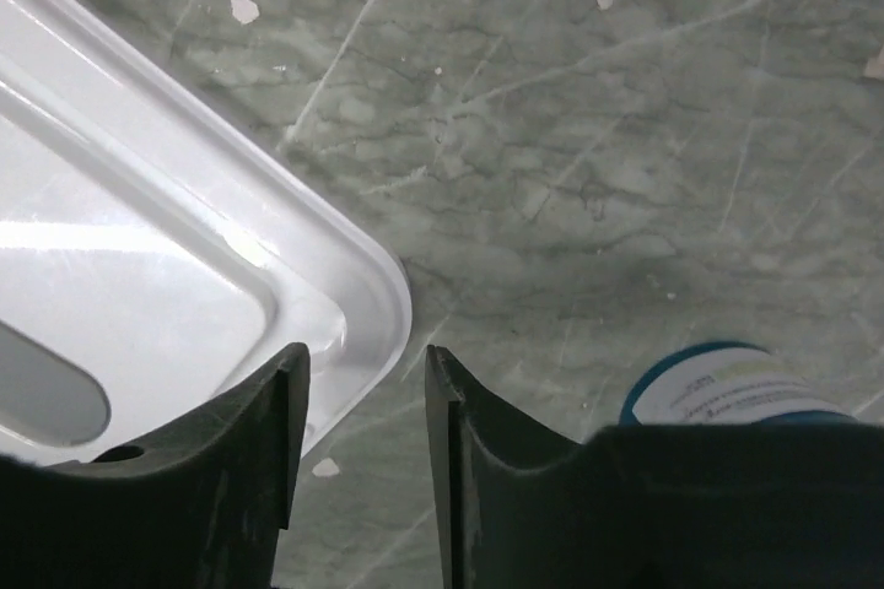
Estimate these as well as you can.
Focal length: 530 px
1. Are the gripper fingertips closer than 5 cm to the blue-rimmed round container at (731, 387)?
no
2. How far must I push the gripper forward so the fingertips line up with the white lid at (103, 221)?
4.2 cm.
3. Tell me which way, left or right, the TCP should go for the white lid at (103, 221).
Left, that's it.
